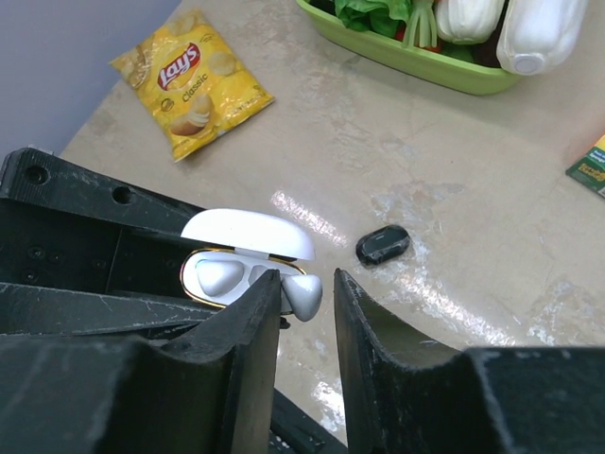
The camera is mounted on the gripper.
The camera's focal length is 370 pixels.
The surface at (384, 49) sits 0.479 m from the camera.
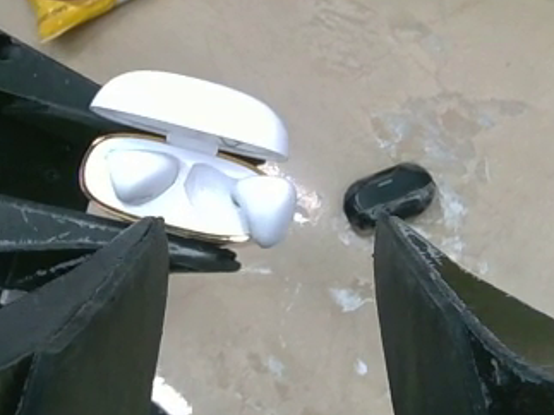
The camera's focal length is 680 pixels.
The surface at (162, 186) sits 0.178 m from the camera.
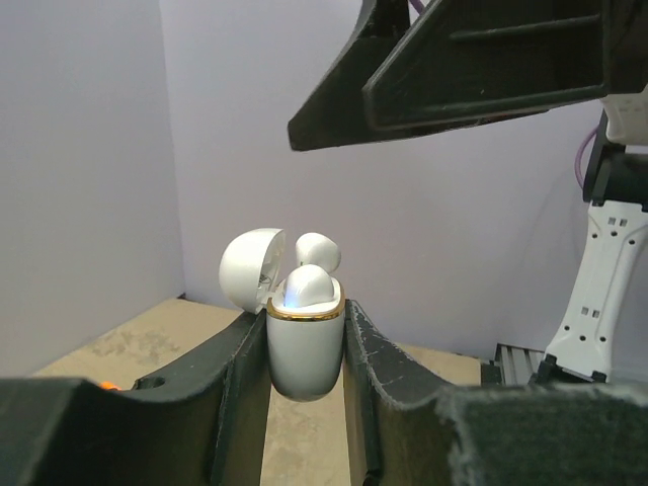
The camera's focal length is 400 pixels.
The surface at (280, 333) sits 0.107 m from the camera.
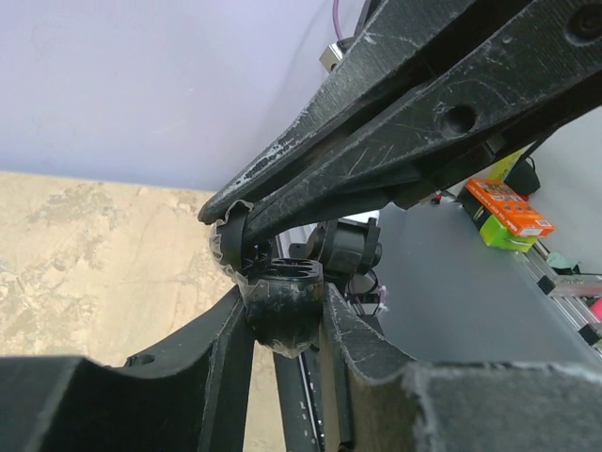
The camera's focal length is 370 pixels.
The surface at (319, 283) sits 0.121 m from the camera.
